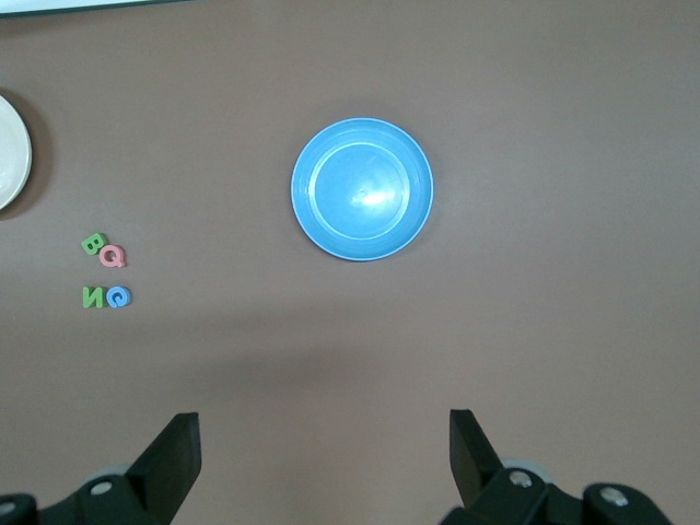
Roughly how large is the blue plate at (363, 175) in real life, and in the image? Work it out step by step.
Actual span ≈ 19.7 cm
Edge pixels: (362, 118), (362, 260)
Span in pixels = 260 - 118 = 142 px
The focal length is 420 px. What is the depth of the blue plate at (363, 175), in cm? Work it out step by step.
Depth = focal length * actual span / span in pixels = 420 * 19.7 / 142 = 58.3 cm
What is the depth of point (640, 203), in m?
0.599
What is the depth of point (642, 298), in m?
0.606
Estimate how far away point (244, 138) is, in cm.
61.4
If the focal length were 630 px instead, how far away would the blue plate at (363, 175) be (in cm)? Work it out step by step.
Depth = focal length * actual span / span in pixels = 630 * 19.7 / 142 = 87.4 cm
